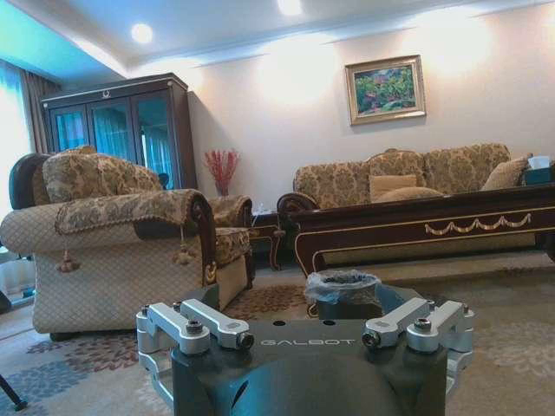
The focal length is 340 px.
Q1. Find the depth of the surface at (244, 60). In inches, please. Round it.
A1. Around 152 in.

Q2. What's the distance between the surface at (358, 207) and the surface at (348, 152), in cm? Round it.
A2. My estimate is 230 cm.

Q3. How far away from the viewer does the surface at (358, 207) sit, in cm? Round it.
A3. It's roughly 156 cm from the lens.

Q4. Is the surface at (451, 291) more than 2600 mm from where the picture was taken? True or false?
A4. false

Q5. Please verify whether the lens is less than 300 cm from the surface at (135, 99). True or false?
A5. false

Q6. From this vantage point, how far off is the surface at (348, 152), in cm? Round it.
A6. Somewhere near 373 cm.

